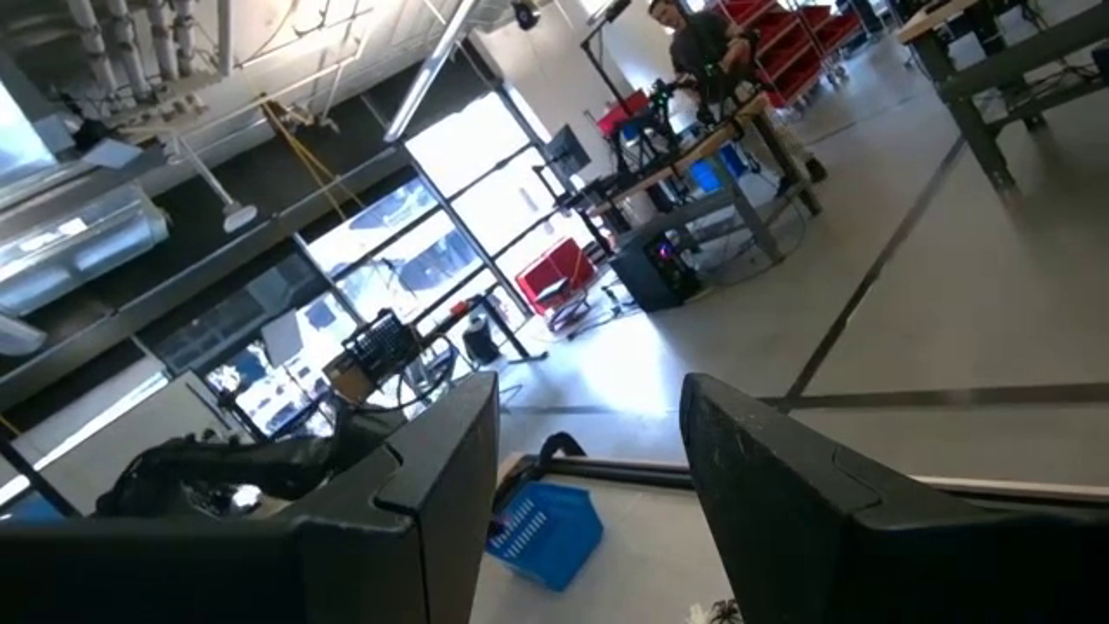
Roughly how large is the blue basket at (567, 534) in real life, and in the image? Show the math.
True size ≈ 11.6 cm
Edges: (518, 572), (578, 489)
Apparent size = √((578 - 518)² + (572 - 489)²) = 102 px
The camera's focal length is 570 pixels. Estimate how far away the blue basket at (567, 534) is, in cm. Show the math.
Depth = focal length × true size / apparent size = 570 × 11.6 / 102 = 64.8 cm
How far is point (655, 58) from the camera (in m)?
3.89
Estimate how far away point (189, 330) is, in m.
4.09
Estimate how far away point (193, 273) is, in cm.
413.0
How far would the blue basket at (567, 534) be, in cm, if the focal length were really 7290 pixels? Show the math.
Depth = focal length × true size / apparent size = 7290 × 11.6 / 102 = 829.1 cm
